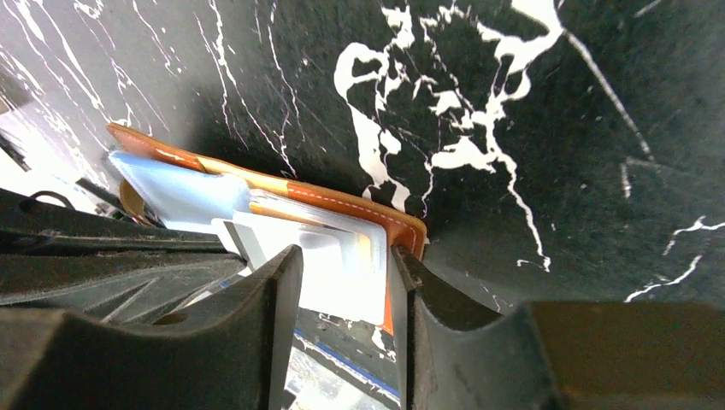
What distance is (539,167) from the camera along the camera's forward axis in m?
0.095

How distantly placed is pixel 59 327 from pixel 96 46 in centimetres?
20.1

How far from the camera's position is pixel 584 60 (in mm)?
73

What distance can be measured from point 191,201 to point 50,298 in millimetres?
64

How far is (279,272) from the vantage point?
0.112 meters

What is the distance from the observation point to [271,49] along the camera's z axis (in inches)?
4.64

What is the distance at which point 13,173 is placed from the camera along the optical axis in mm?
557

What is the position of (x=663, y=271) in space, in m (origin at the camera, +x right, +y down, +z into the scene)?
(0.078, 0.016, 0.095)

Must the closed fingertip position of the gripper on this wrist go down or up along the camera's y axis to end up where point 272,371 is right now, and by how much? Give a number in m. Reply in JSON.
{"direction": "down", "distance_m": 0.028}

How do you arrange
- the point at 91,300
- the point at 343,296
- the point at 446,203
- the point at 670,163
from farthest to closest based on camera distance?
the point at 343,296, the point at 91,300, the point at 446,203, the point at 670,163

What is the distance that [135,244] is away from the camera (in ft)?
0.495

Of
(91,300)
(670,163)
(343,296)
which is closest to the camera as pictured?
(670,163)

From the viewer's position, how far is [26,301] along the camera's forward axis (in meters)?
0.125

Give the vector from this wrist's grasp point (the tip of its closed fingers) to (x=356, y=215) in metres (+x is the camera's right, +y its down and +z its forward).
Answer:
(0.005, -0.015, -0.004)

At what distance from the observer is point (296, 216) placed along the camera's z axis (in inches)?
5.95

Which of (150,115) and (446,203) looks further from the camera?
(150,115)

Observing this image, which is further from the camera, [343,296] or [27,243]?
[343,296]

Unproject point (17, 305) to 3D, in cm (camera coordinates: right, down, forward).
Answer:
(-11.7, 3.3, 12.4)

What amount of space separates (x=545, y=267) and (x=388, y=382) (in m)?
0.222

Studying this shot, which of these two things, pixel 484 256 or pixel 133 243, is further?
pixel 133 243

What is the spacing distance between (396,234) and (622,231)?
0.073 meters

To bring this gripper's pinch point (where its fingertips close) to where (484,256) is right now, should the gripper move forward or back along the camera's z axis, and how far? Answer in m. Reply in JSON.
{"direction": "back", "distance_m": 0.020}

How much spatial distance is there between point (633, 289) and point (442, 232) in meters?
0.058

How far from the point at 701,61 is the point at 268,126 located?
0.128 metres

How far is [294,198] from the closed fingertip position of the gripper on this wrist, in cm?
3.0

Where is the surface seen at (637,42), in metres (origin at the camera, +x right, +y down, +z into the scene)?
(0.050, -0.030, 0.067)

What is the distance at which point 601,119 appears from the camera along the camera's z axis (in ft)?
0.258
